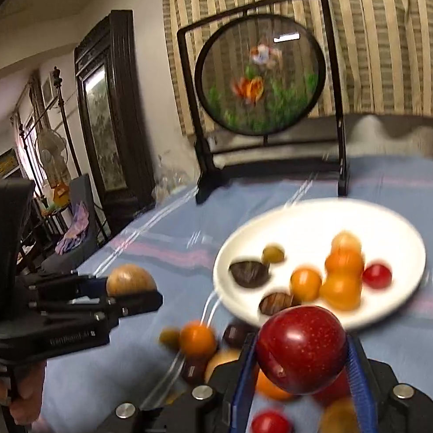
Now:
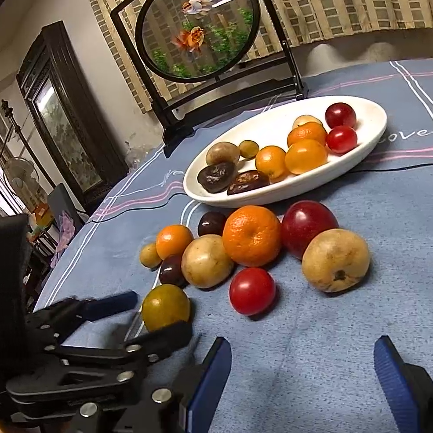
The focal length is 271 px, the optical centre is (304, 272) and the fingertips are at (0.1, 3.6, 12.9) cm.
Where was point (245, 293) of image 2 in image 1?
out of view
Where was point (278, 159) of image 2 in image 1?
[313, 284]
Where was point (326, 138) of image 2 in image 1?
[363, 272]
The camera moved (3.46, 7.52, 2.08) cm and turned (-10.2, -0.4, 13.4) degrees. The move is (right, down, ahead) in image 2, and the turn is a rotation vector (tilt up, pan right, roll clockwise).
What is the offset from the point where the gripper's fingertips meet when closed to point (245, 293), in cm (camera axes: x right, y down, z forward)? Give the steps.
In image 1: out of view, so can't triangulate
Estimated depth ≈ 16.5 cm
Right of the camera = (x − centre x) × depth ÷ focal length = (245 − 304) × 16.5 ÷ 271 = -3.6 cm
Down from the camera = (y − centre y) × depth ÷ focal length = (293 − 272) × 16.5 ÷ 271 = 1.3 cm
Offset = (right, down, depth) − fingertips = (-3.6, 1.3, 16.5) − (0.1, 3.6, 12.9) = (-3.7, -2.3, 3.6) cm
Is that point where the fingertips would close? no
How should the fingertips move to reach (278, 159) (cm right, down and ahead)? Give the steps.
In image 1: (313, 284)
Lens distortion: too large to triangulate
Estimated depth ≈ 25.4 cm
Right of the camera ≈ -2.6 cm
Down from the camera ≈ -11.4 cm
Offset = (right, down, depth) − fingertips = (-2.6, -11.4, 25.4) − (0.1, 3.6, 12.9) = (-2.7, -15.0, 12.5) cm
Is that point where the fingertips would close? no
